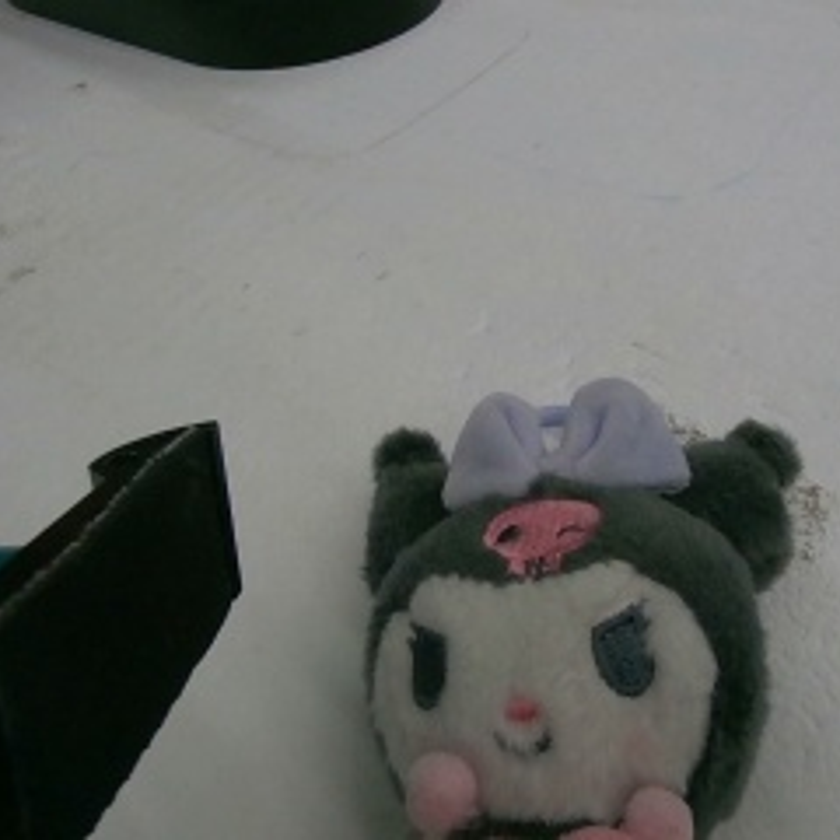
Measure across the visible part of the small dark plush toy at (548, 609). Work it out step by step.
Actual size: about 5.7 cm
Endpoints: (376, 609), (754, 609)
Size in pixels = 754 - 376 = 378 px
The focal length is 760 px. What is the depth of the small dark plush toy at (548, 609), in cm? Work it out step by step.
Distance = focal length * actual size / size in pixels = 760 * 5.7 / 378 = 11.5 cm
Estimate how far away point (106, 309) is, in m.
0.241
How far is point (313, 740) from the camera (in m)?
0.149
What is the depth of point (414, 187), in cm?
27.3
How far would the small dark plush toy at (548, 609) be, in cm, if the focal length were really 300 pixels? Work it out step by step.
Distance = focal length * actual size / size in pixels = 300 * 5.7 / 378 = 4.5 cm
